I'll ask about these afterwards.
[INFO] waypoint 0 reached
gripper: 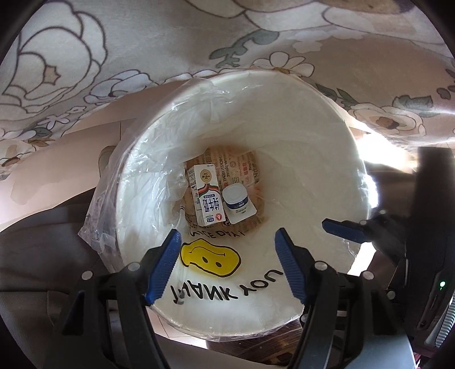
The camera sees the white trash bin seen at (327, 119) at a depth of 136 mm.
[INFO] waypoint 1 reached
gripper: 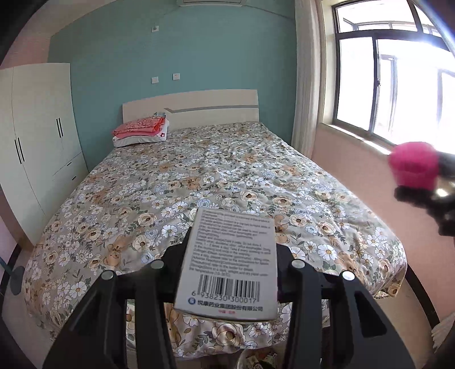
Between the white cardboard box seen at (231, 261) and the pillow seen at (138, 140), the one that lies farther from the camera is the pillow.
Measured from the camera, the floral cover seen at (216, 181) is 941 mm away.
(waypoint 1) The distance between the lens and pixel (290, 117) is 2229 mm.
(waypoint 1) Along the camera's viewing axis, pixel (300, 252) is 514 mm out.
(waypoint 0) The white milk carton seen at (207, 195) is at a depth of 338 mm.
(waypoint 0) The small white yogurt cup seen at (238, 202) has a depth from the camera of 331 mm.
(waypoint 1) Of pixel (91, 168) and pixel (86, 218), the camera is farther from pixel (91, 168).
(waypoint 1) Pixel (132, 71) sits 1592 mm from the camera.
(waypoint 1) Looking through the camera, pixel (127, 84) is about 1660 mm away.
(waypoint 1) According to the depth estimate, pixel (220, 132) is 1833 mm from the camera.
